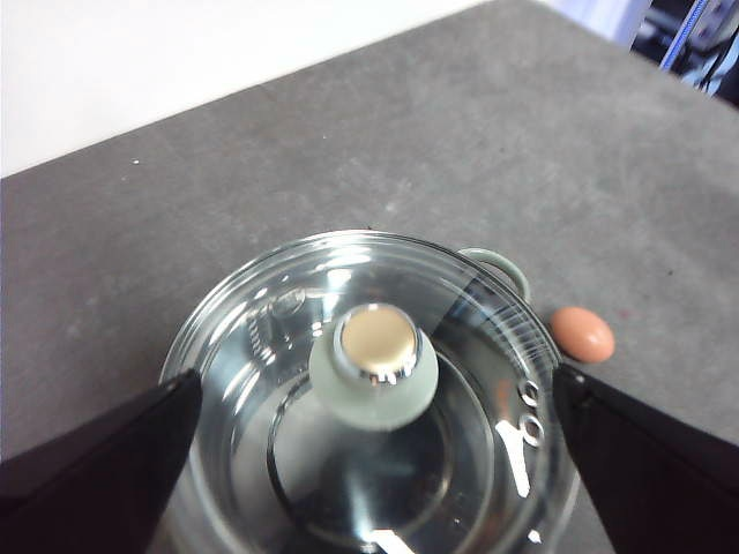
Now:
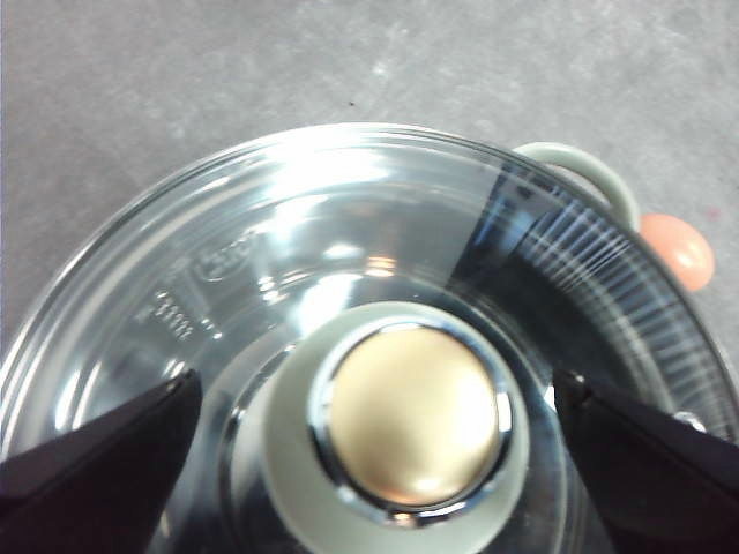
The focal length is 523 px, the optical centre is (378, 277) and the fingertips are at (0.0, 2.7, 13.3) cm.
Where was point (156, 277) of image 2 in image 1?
[250, 310]
